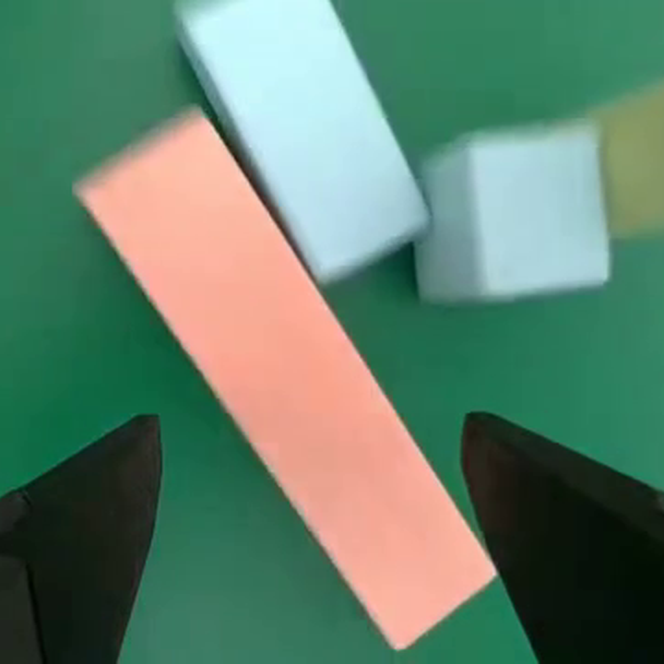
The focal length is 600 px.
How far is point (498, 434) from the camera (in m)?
0.094
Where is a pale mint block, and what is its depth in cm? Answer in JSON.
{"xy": [513, 246], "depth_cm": 12.0}
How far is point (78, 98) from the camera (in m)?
0.133
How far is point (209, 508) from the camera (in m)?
0.144
